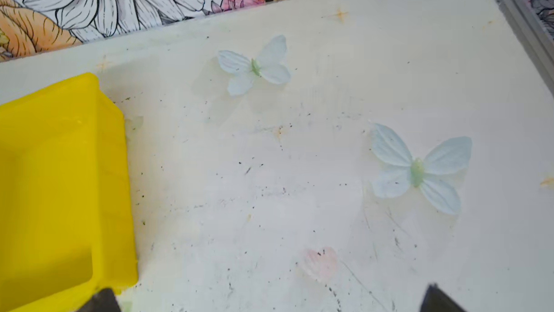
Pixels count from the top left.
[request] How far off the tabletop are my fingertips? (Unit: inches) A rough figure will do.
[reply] 9
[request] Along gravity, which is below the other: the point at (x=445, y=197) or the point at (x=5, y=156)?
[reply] point at (x=445, y=197)
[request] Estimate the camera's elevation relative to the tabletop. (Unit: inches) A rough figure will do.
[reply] 13
